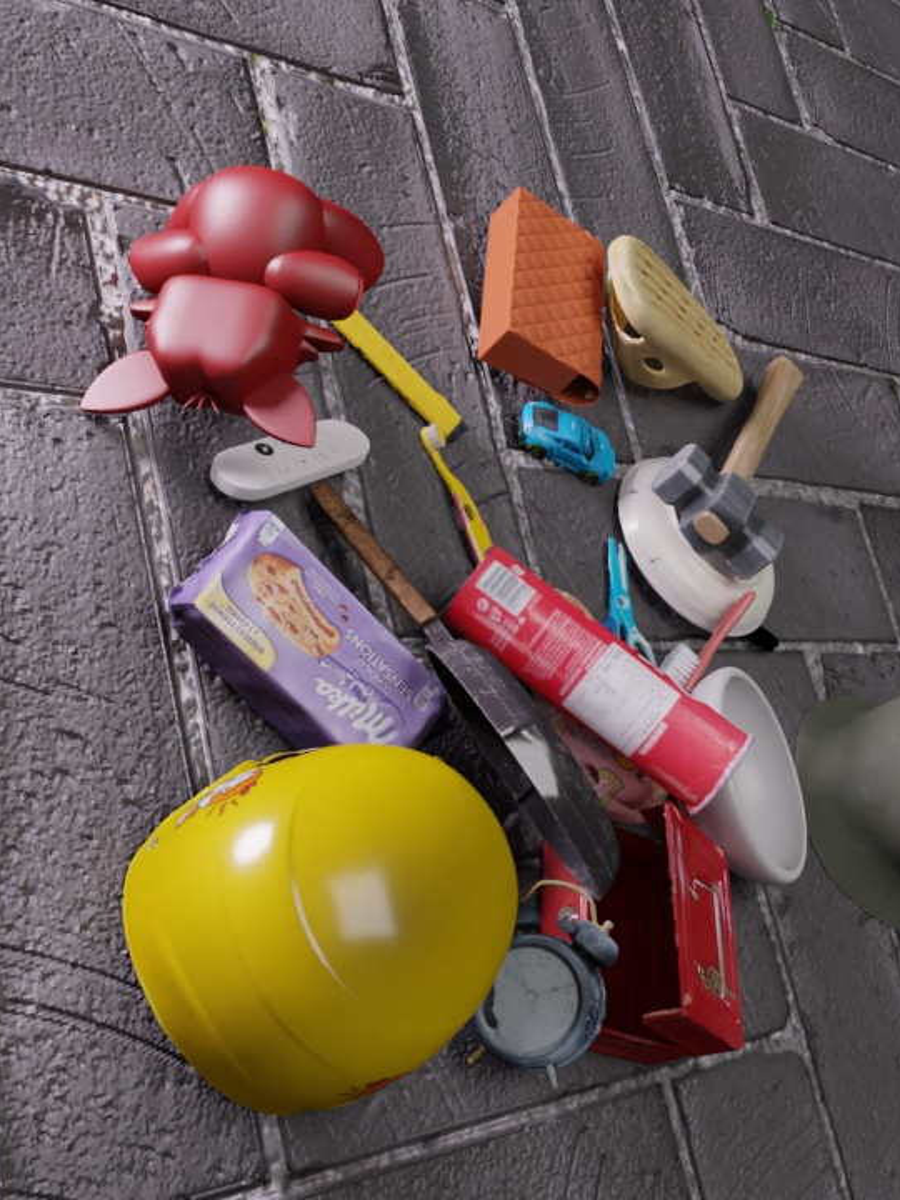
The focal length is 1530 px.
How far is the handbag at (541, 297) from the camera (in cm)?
131.0
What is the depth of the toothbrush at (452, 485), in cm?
117.9
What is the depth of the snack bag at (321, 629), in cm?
99.5
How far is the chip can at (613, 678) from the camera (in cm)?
109.2
